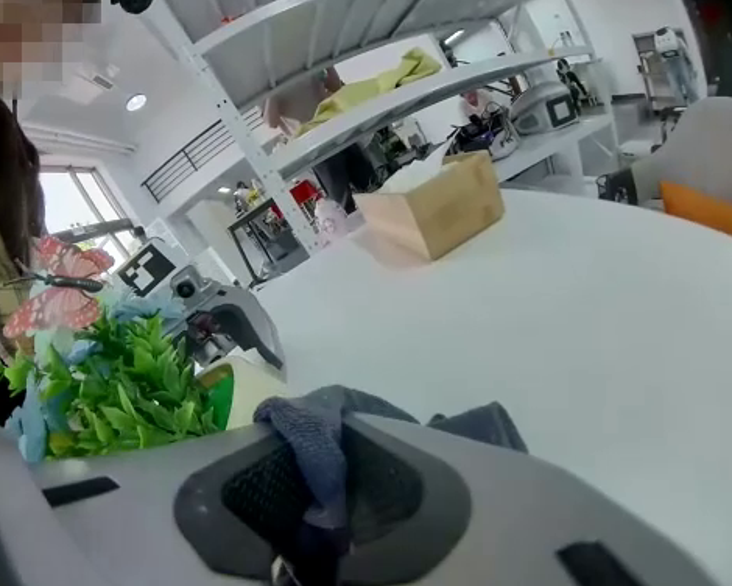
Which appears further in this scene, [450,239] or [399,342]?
[450,239]

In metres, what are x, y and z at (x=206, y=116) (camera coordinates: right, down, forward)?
(-4.158, -4.948, 4.620)

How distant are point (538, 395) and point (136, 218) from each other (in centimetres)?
734.7

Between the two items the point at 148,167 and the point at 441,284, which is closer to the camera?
the point at 441,284

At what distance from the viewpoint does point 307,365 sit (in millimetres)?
225

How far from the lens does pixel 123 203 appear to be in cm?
382.4

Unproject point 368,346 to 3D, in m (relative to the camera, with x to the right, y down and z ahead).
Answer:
(0.003, 0.049, 0.210)

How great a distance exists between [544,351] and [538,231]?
15.2 centimetres

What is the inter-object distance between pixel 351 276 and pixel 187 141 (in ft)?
25.564

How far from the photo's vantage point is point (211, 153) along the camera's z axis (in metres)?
5.217

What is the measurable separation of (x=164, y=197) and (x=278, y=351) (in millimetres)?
8160

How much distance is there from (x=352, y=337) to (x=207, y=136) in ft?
25.663

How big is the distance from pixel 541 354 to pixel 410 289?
0.463 feet

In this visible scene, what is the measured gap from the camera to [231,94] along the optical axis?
0.723 m

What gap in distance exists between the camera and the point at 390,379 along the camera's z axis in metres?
0.170

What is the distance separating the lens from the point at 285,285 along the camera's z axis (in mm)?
465

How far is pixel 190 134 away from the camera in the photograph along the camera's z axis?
15.388 ft

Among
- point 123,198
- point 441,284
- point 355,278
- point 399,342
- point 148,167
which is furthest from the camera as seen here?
point 148,167

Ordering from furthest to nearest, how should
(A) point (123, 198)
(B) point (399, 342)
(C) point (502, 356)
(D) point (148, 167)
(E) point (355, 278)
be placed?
1. (D) point (148, 167)
2. (A) point (123, 198)
3. (E) point (355, 278)
4. (B) point (399, 342)
5. (C) point (502, 356)

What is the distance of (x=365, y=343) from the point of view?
215mm

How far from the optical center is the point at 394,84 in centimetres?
60.9

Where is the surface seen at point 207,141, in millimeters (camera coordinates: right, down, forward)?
(-4287, -4381, 5028)

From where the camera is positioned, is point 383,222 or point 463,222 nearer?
point 463,222
